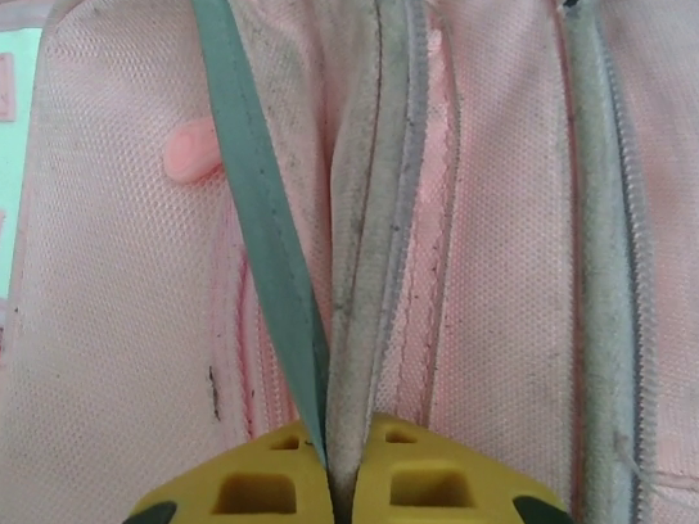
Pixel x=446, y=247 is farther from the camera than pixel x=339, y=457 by 3 cm.
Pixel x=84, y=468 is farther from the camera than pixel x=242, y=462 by 5 cm.
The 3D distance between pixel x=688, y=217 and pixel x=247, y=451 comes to 9 cm.
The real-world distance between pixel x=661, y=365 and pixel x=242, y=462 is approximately 7 cm.
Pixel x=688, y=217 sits 9 cm from the camera.
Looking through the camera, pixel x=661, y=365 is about 9 cm away.
